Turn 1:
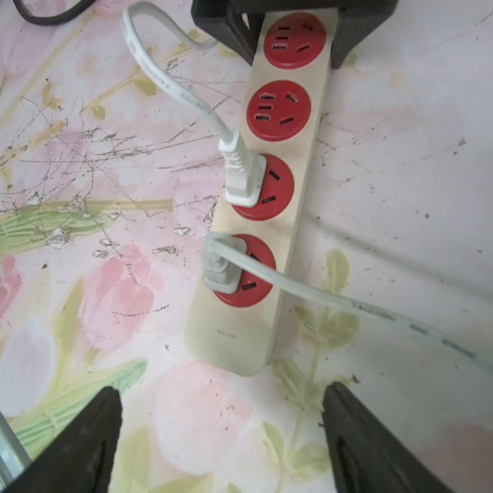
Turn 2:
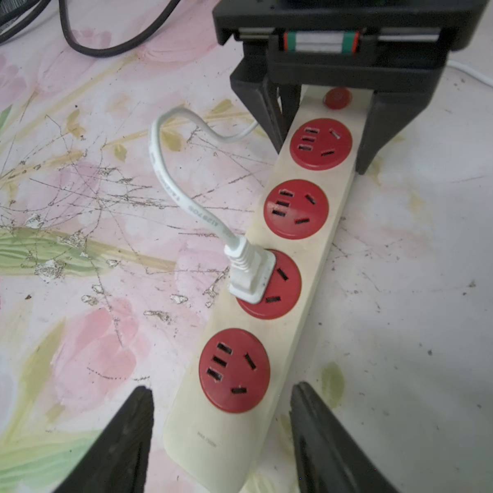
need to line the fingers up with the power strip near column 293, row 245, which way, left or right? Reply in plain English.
Looks like right.
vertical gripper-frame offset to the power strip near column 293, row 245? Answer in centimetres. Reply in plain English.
1.5 centimetres up.
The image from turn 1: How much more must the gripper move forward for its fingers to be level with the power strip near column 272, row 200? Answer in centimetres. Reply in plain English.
8.9 centimetres in the pointing direction.
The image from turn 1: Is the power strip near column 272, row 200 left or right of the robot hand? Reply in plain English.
I'd say right.
